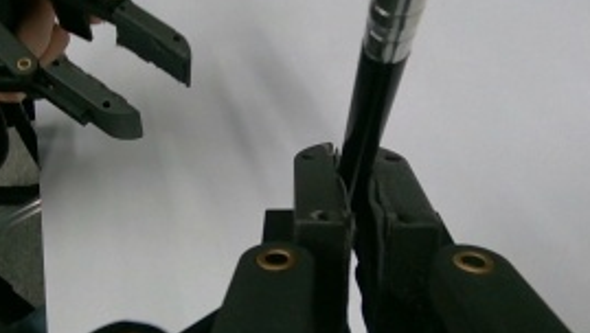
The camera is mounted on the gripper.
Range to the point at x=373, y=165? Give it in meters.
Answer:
Approx. 0.097 m
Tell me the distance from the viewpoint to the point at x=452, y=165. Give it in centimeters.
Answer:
Approx. 24.3 cm
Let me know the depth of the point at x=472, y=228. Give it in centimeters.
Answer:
Approx. 22.2 cm
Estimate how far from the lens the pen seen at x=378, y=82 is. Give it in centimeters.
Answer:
Approx. 7.4 cm
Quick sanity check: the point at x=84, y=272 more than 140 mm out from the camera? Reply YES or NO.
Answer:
YES
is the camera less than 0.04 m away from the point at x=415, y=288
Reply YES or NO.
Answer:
NO
